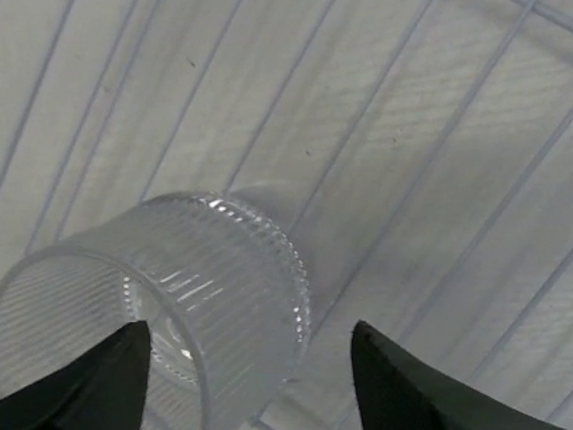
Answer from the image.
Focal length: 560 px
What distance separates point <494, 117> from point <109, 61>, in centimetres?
16.4
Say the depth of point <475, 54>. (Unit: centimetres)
21.4
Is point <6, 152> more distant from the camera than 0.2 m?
Yes
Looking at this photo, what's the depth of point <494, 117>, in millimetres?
215
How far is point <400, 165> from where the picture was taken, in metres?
0.225
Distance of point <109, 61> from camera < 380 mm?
Yes
